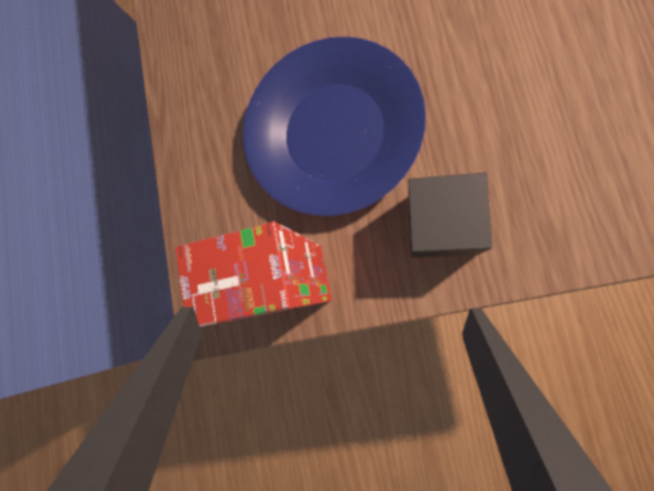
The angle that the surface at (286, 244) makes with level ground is 90 degrees.
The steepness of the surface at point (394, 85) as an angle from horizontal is 28 degrees.
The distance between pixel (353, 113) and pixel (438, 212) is 13.5 centimeters.
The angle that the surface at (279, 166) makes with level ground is 28 degrees.
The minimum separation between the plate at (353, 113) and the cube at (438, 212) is 0.9 centimeters.
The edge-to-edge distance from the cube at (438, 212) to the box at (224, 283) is 7.4 centimeters.
